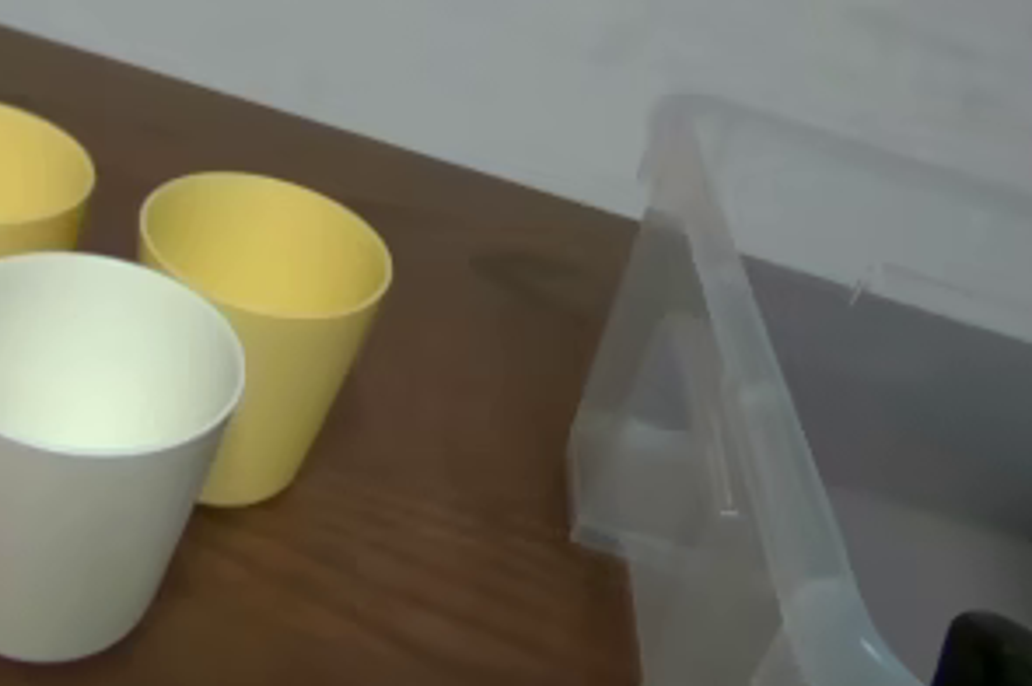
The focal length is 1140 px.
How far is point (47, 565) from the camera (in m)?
0.262
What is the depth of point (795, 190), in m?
0.398
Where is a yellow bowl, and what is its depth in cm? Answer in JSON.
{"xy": [274, 253], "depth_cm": 36.6}
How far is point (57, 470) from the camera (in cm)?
23.9
